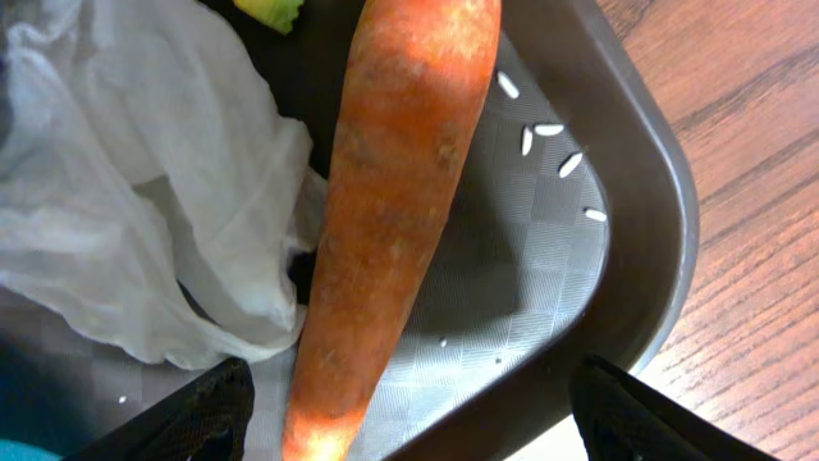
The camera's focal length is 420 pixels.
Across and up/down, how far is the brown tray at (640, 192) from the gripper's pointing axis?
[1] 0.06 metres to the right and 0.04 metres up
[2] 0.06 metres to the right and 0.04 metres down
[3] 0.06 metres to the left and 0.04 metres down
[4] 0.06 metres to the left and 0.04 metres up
[1]
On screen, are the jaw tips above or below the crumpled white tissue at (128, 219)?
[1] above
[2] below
[2]
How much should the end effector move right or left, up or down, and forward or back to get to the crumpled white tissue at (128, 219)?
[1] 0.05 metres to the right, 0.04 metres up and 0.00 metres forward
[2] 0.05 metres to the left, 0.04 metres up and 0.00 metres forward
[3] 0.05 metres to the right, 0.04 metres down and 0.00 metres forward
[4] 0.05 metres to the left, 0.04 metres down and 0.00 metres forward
[2]
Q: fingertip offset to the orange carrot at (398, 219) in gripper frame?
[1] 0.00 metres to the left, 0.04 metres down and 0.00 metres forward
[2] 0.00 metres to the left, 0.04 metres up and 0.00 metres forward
[2]
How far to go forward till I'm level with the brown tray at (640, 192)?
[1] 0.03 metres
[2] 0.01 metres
[1]
